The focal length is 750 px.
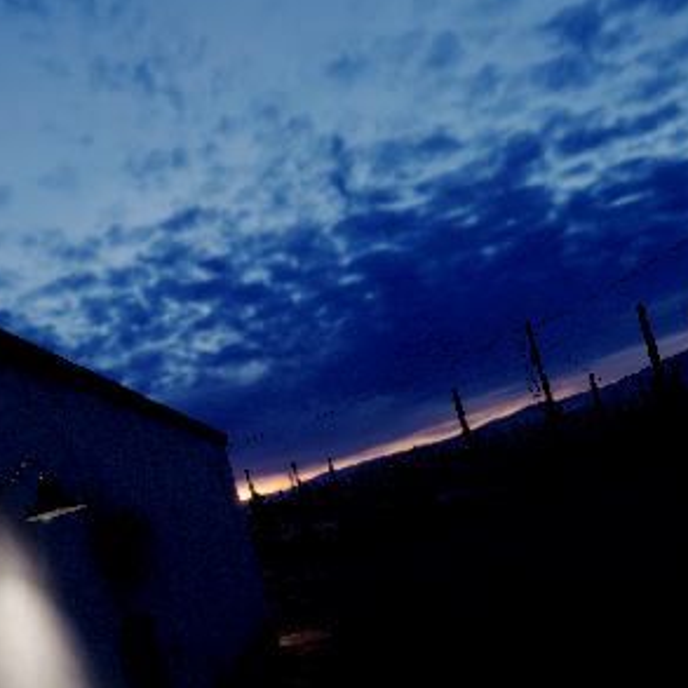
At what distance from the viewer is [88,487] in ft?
24.4

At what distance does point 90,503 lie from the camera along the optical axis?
733 centimetres

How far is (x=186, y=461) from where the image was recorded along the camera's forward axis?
12.5 meters

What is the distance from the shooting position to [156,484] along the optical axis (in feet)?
33.1

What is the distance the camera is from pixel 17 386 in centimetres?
654

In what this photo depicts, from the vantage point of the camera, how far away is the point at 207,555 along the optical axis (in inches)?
466

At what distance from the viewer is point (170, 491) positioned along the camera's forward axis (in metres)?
10.7

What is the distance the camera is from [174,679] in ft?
26.6

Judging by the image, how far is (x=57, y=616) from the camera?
5.70 meters

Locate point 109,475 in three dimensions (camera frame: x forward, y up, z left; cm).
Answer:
(822, -145, 267)
